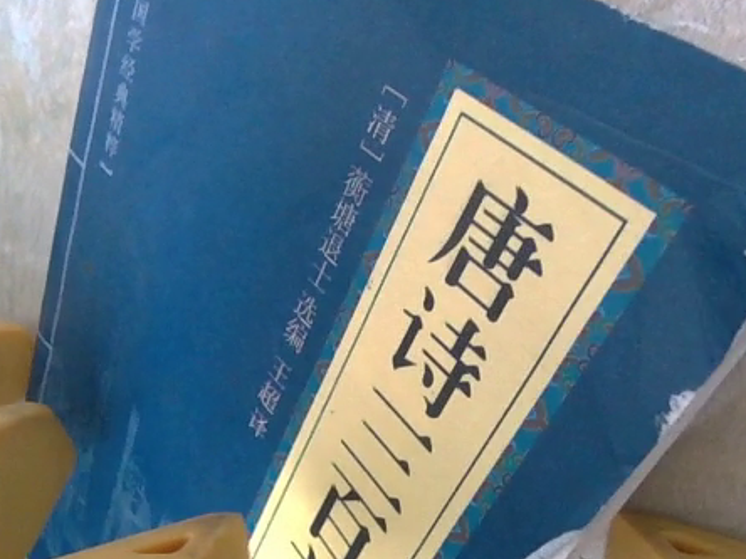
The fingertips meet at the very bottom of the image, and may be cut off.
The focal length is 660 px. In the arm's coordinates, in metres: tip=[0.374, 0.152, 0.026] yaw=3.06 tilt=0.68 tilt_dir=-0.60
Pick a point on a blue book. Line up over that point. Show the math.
Blue book: at (422, 234)
Going straight down, the gripper lands at: (429, 545)
Gap right in the picture: about 0.000 m
Gap up in the picture: about 0.044 m
Picture right, in the arm's axes = (cos(yaw), sin(yaw)) = (cos(3.06), sin(3.06)) = (-0.997, 0.082)
Picture up, in the arm's axes = (-sin(yaw), cos(yaw)) = (-0.082, -0.997)
Move = gap right * picture right + gap up * picture up = 0.000 * (-0.997, 0.082) + 0.044 * (-0.082, -0.997) = (-0.004, -0.044) m
Target = tip + move = (0.374, 0.152) + (-0.004, -0.044) = (0.370, 0.108) m
Length of the move = sqrt((-0.004)^2 + (-0.044)^2) = 0.044 m
Lined up before moving (within 0.02 m)? 0.044 >= 0.02, so no
